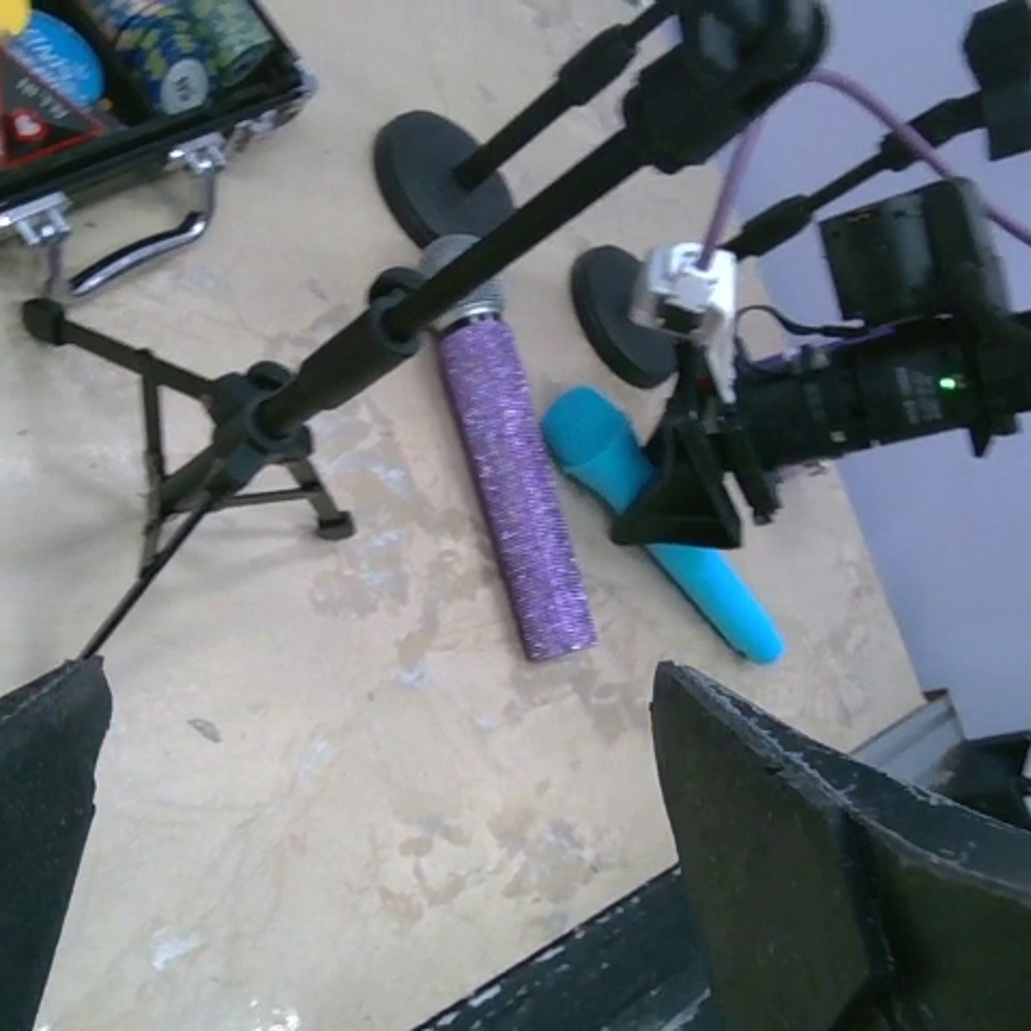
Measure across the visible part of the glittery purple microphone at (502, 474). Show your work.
True size: about 4.1 cm
Opposite edges: (475, 482), (549, 461)
Size in the image = sqrt((549 - 475)^2 + (482 - 461)^2) = 77 px
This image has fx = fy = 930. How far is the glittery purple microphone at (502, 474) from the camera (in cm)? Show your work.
Distance = focal length * true size / size in the image = 930 * 4.1 / 77 = 49.5 cm
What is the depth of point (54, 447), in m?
0.362
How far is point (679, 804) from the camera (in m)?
0.129
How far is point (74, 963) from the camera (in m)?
0.307
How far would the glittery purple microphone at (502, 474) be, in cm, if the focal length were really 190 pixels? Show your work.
Distance = focal length * true size / size in the image = 190 * 4.1 / 77 = 10.1 cm
